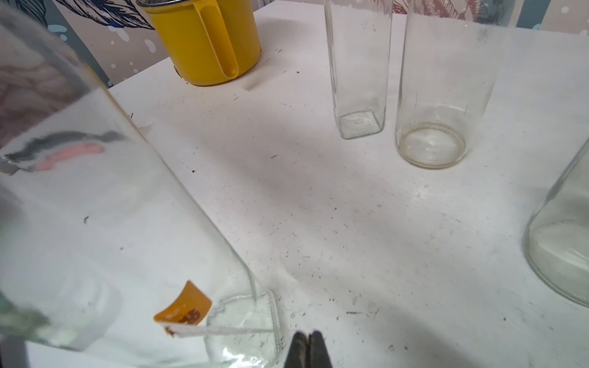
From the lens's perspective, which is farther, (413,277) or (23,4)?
(23,4)

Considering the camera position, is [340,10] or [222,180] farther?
[222,180]

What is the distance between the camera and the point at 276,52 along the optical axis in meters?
0.511

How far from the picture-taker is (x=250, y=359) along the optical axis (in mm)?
185

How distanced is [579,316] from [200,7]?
18.80 inches

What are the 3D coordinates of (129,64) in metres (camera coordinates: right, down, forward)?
(-0.365, -0.248, 0.621)

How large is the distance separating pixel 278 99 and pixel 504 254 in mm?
326

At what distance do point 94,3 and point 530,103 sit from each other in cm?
74.5

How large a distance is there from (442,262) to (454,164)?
104 millimetres

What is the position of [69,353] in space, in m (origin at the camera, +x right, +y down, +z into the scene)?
(-0.179, 0.127, 0.217)

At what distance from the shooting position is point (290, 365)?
0.245 feet

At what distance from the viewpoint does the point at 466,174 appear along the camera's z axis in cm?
25.1

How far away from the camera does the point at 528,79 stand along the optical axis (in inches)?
12.83

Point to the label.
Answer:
(185, 308)

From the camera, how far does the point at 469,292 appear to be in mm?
184

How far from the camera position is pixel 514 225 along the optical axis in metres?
0.209

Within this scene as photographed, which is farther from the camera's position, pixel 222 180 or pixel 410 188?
pixel 222 180

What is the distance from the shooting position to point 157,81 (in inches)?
20.86
